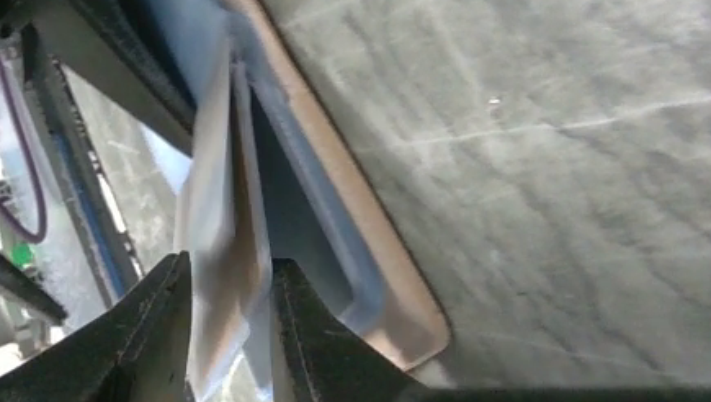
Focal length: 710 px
Q: Which one is farther, camera-wise: the spot at (x=196, y=18) or the spot at (x=674, y=110)?
A: The spot at (x=196, y=18), by depth.
Q: Estimate the distance that separates the spot at (x=196, y=18) and the spot at (x=674, y=110).
A: Somewhere around 11 cm.
Q: How far apart are the spot at (x=469, y=239) and the spot at (x=324, y=229) in real space, point to point?
A: Somewhere around 3 cm.
Q: Distance of the spot at (x=643, y=64) from the lens?
A: About 9 cm.
Q: Depth estimate for the spot at (x=324, y=229), please.
A: Estimated at 14 cm.
Q: Estimate how far from the lens the spot at (x=577, y=193) is.
A: Depth: 10 cm.
Q: Could you tell me how far apart the spot at (x=577, y=193) and the spot at (x=643, y=64) really are?
A: The distance is about 2 cm.
